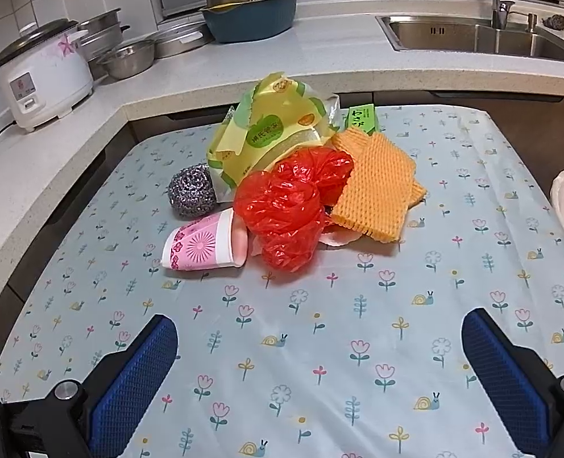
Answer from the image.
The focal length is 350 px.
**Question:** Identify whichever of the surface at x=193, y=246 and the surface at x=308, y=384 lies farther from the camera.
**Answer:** The surface at x=193, y=246.

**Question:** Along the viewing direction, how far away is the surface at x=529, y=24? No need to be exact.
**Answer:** 75 cm.

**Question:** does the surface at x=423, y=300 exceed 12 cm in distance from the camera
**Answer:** Yes.

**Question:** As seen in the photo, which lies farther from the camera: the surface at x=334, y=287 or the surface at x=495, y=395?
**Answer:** The surface at x=334, y=287.

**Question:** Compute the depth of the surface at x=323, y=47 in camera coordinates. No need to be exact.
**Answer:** 68 cm.

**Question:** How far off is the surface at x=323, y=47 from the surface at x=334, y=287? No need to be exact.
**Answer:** 57 cm.

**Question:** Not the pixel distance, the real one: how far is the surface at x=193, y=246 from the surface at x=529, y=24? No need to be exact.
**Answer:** 115 cm.

